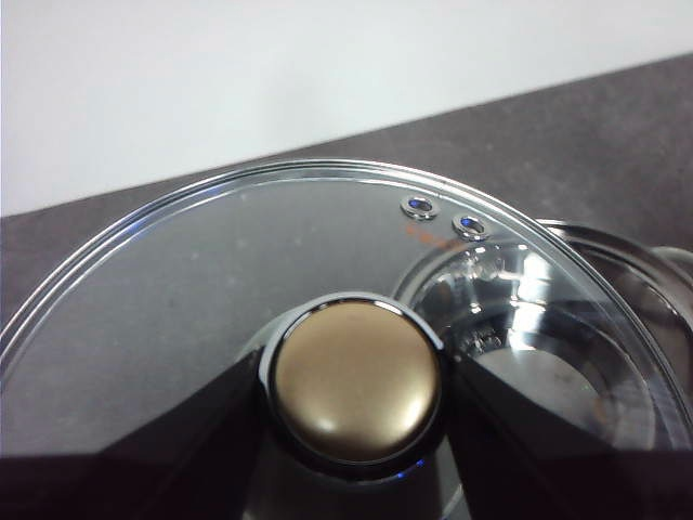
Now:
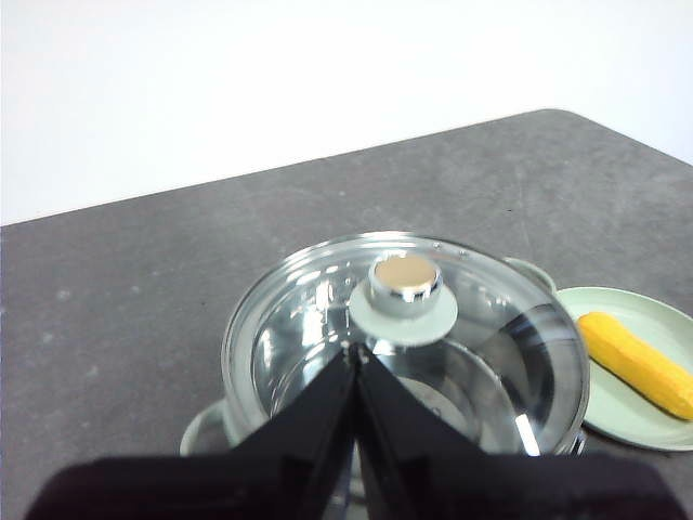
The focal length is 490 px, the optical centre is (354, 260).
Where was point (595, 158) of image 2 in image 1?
out of view
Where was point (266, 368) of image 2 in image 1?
hidden
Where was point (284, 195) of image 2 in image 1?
[430, 148]
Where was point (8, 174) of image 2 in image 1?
[193, 129]
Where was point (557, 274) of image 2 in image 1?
out of view
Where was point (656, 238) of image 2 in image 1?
out of view
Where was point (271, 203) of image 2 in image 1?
[417, 157]
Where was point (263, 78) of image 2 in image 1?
[417, 27]
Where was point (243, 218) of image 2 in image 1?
hidden
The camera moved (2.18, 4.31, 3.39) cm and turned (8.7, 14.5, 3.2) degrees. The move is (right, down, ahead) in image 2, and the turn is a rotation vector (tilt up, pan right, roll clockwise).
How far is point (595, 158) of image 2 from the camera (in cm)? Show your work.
Match in image 1: out of view, so can't triangulate
Depth by eye ≈ 83.1 cm
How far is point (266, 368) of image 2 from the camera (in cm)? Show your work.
Match in image 1: hidden, so can't triangulate
Depth by eye ≈ 34.3 cm
